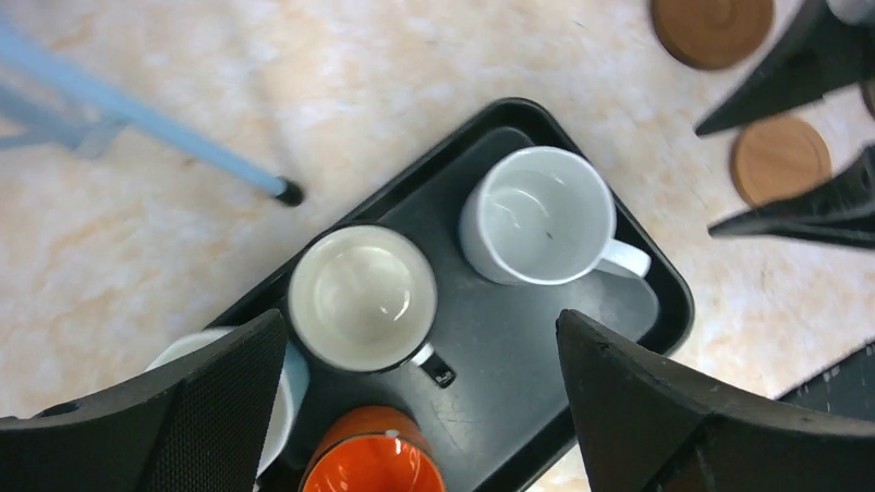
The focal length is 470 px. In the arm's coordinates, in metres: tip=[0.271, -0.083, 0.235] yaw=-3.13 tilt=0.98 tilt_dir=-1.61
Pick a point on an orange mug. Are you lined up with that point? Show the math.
Orange mug: at (373, 481)
Where the gripper would land if it went straight down: (404, 318)
Offset right in the picture ~ -0.018 m
Offset up in the picture ~ -0.121 m
Picture right, in the arm's axes = (cos(yaw), sin(yaw)) = (cos(-3.13), sin(-3.13)) = (-1.000, -0.012)
Picture up, in the arm's axes = (-sin(yaw), cos(yaw)) = (0.012, -1.000)
Move = offset right * picture right + offset up * picture up = -0.018 * (-1.000, -0.012) + (-0.121) * (0.012, -1.000) = (0.017, 0.121) m
Goal = tip + move = (0.271, -0.083) + (0.017, 0.121) = (0.288, 0.038) m
Distance to move = sqrt(0.017**2 + 0.121**2) = 0.122 m
Lined up (within 0.02 m)? 0.122 >= 0.02, so no
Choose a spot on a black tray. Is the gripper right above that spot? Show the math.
Black tray: at (495, 421)
Where the gripper would land if it went straight down: (404, 318)
Offset right in the picture ~ 0.076 m
Offset up in the picture ~ -0.081 m
Picture right, in the arm's axes = (cos(yaw), sin(yaw)) = (cos(-3.13), sin(-3.13)) = (-1.000, -0.012)
Picture up, in the arm's axes = (-sin(yaw), cos(yaw)) = (0.012, -1.000)
Move = offset right * picture right + offset up * picture up = 0.076 * (-1.000, -0.012) + (-0.081) * (0.012, -1.000) = (-0.077, 0.080) m
Goal = tip + move = (0.271, -0.083) + (-0.077, 0.080) = (0.194, -0.003) m
Distance to move = sqrt((-0.077)**2 + 0.080**2) = 0.111 m
Lined up (within 0.02 m)? 0.111 >= 0.02, so no
